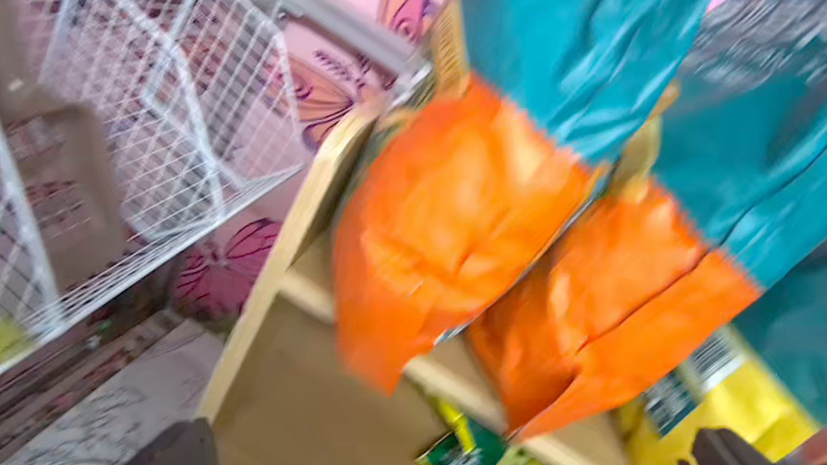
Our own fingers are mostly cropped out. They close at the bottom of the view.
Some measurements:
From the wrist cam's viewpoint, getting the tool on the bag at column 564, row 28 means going up.
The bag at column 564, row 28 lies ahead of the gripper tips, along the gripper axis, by fifteen centimetres.
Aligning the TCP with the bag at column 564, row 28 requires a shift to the right.
